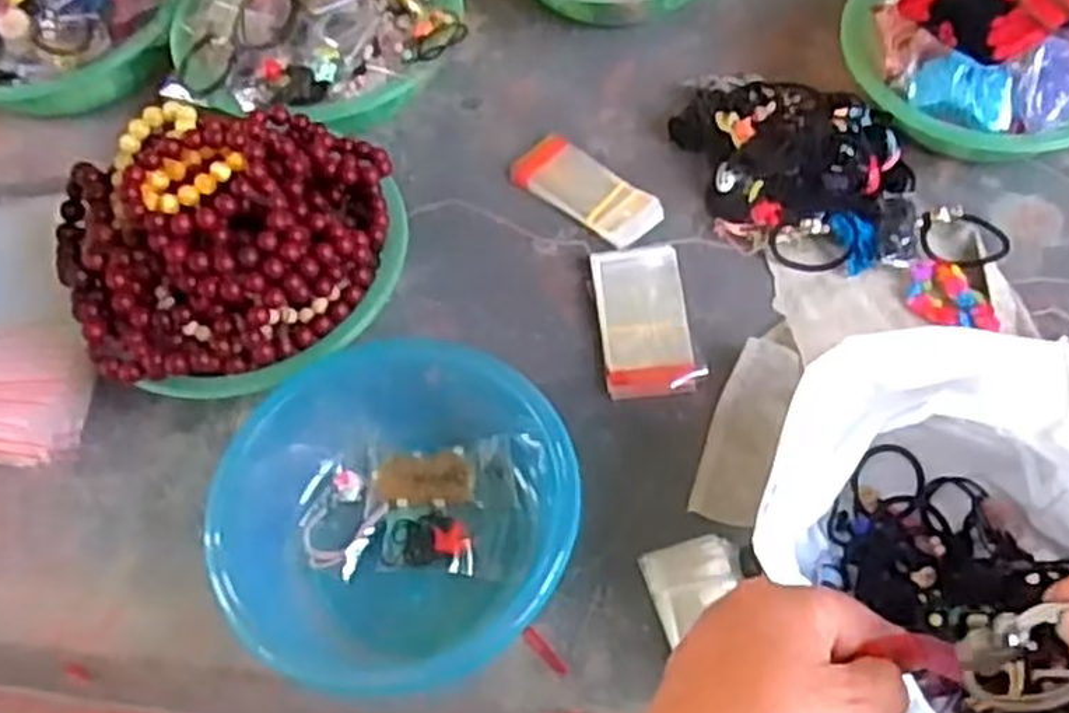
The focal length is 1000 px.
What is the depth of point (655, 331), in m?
0.738
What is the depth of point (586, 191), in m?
0.802
